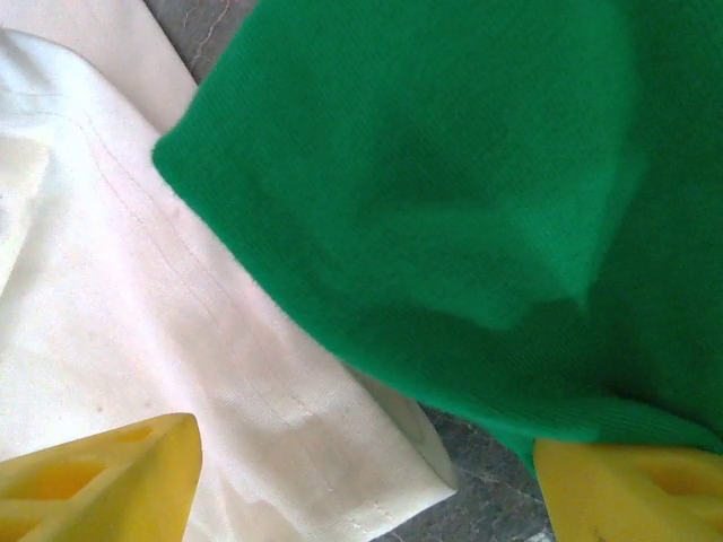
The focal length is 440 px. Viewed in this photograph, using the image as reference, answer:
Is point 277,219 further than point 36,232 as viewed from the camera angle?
No

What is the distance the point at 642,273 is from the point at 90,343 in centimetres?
15.2

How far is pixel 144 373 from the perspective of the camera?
0.448ft

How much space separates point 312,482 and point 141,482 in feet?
0.19

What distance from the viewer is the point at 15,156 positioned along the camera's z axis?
0.14 m

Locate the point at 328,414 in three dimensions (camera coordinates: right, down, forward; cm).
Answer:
(-1.0, 4.0, 11.8)

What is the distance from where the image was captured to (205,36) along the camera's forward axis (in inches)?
4.97

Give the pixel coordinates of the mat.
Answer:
[452,169]

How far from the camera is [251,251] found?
6.6cm

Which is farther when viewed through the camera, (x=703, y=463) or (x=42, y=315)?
(x=42, y=315)

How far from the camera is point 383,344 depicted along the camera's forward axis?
6.9 centimetres

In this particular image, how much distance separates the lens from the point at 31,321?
5.74 inches

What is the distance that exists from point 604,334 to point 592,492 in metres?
0.03

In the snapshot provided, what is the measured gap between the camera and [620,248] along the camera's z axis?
7.4 centimetres

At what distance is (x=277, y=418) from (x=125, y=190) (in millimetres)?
83

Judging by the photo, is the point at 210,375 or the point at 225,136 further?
the point at 210,375

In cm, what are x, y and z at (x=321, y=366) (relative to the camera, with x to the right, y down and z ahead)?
(-1.2, 2.6, 11.7)

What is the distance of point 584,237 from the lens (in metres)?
0.07
